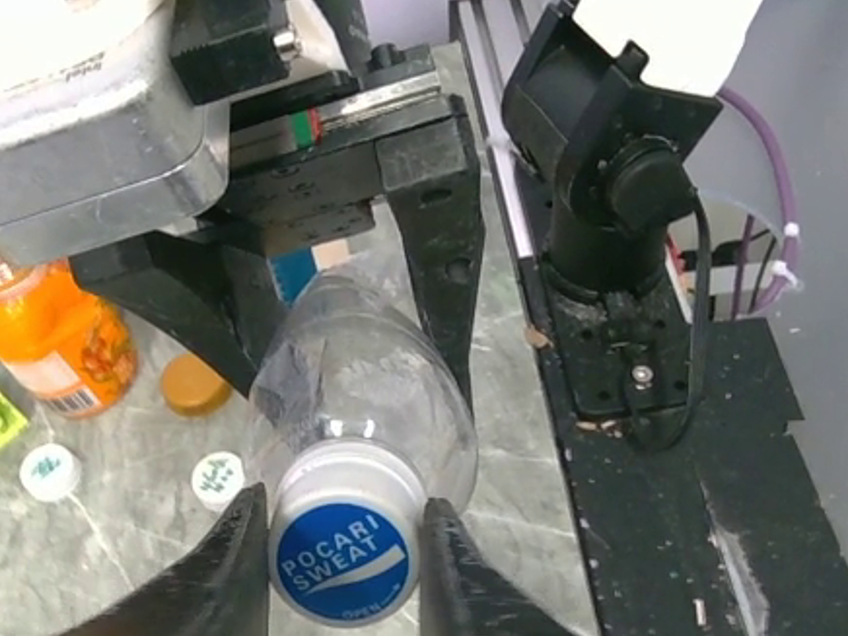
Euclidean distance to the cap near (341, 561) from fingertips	1.3 cm
